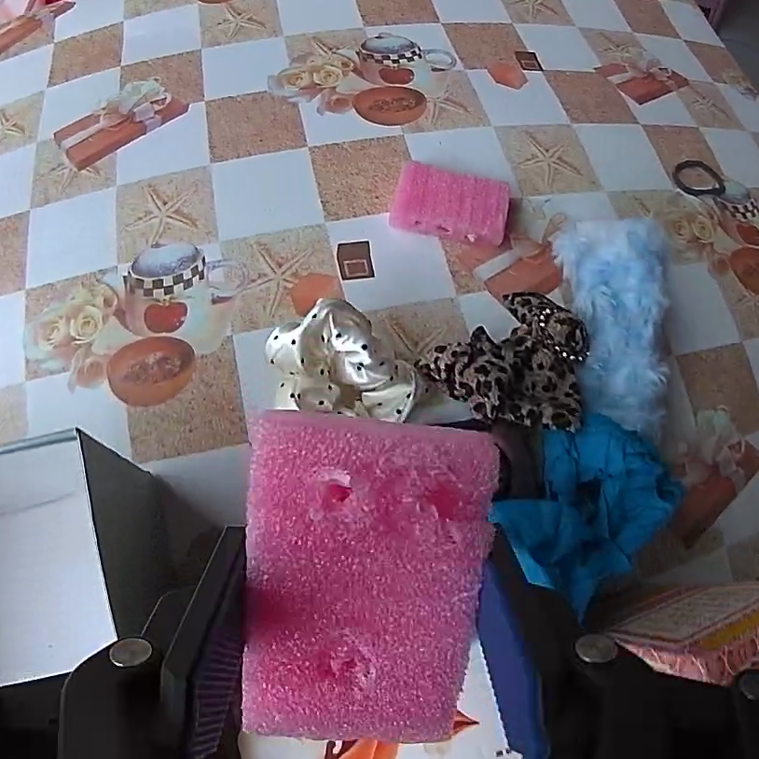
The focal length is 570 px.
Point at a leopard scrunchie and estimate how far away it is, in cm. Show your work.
Pixel: (516, 359)
Edge pixels: (429, 350), (580, 365)
Span in the image = √((580 − 429)² + (365 − 350)²) = 152 px
True span ≈ 7.7 cm
Distance = focal length × true span ÷ span in the image = 570 × 7.7 ÷ 152 = 28.9 cm
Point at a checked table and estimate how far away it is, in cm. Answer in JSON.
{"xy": [338, 23], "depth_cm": 39.5}
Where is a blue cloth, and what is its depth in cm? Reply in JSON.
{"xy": [600, 508], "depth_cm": 25.0}
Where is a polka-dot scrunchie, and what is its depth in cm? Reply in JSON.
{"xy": [343, 359], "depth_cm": 27.9}
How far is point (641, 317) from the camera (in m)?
0.273
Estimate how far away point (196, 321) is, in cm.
31.8
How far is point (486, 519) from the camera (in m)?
0.107
